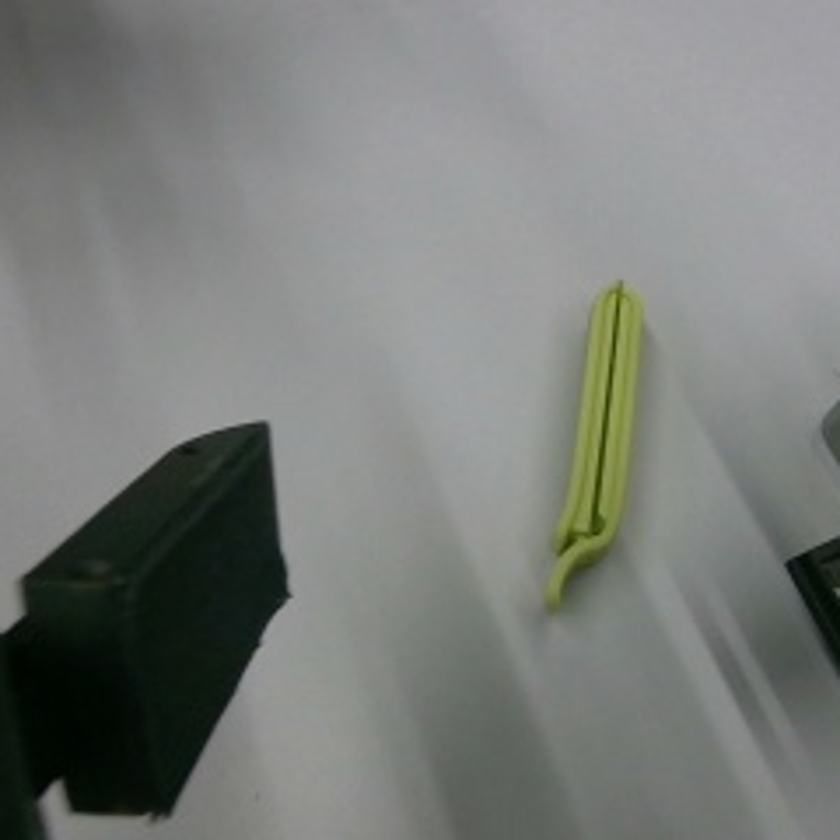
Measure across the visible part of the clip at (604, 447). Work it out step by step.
Actual size ≈ 1.0 cm
Edge pixels: (576, 443), (631, 452)
Apparent size = √((631 - 576)² + (452 - 443)²) = 56 px
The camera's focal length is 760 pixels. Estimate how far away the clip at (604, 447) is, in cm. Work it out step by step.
Distance = focal length · actual size / apparent size = 760 · 1.0 / 56 = 13.6 cm
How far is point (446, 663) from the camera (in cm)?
13.8
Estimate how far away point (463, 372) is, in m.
0.161
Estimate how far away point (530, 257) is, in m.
0.172
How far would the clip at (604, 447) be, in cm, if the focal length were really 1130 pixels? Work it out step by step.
Distance = focal length · actual size / apparent size = 1130 · 1.0 / 56 = 20.2 cm
